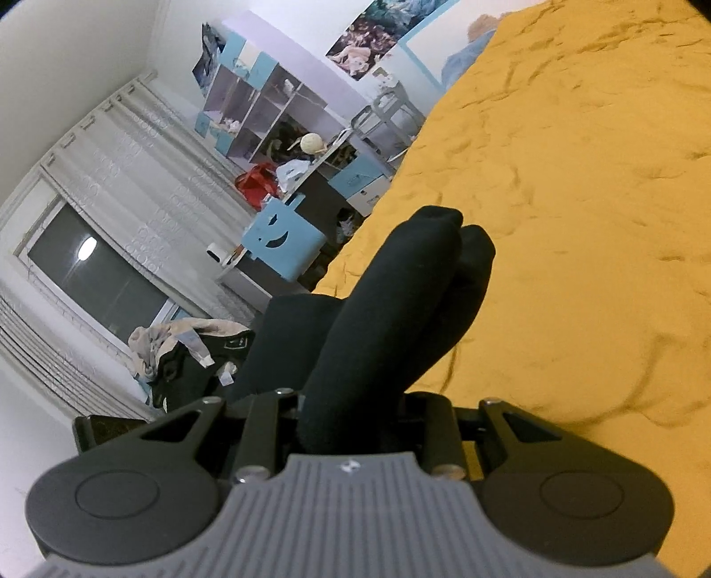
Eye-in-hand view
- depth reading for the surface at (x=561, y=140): 54.2 cm.
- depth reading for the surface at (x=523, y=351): 36.1 cm.
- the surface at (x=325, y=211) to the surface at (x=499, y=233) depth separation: 194.5 cm.
